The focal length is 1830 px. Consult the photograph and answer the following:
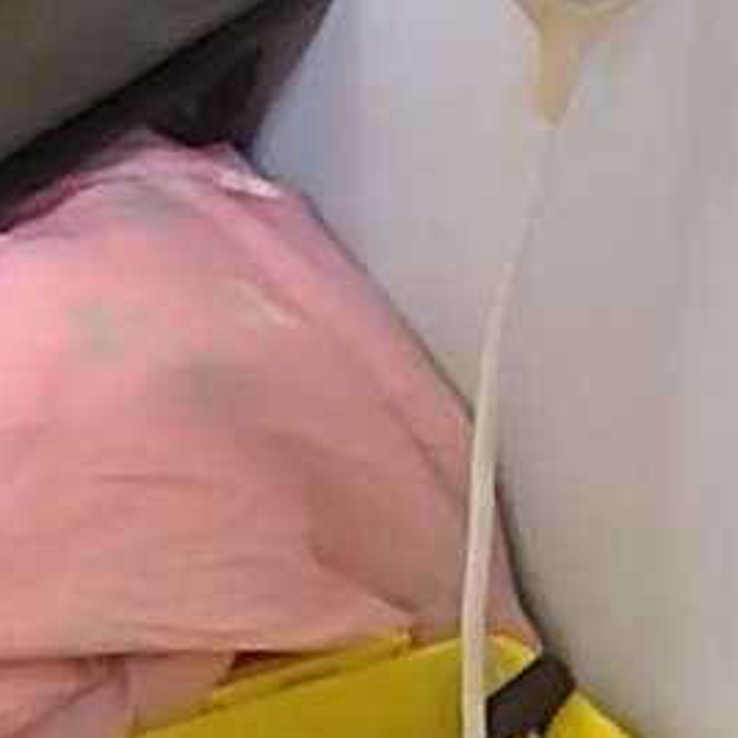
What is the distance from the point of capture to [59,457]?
74.5 centimetres

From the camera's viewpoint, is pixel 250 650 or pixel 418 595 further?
pixel 418 595

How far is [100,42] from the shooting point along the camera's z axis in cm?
87.0

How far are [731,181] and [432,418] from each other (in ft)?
0.645

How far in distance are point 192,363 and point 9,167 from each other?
14.3 centimetres

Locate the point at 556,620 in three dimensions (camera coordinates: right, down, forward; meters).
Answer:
(0.080, 0.107, 0.800)

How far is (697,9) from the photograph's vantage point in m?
0.663

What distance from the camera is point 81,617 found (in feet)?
2.355

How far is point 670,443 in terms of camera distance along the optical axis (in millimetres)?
779

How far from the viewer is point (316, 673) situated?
0.771 m

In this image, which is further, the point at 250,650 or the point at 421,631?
the point at 421,631

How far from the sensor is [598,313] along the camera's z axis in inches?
29.58

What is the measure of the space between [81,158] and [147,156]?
0.063 metres

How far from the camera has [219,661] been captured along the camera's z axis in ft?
2.408

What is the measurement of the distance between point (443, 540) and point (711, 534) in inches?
4.55

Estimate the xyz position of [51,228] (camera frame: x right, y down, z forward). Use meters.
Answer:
(-0.153, -0.068, 0.870)

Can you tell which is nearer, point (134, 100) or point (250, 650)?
point (250, 650)

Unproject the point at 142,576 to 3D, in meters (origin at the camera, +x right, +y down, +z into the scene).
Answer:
(-0.091, 0.083, 0.733)

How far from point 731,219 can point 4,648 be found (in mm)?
330

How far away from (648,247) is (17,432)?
26.5cm

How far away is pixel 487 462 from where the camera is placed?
732 millimetres
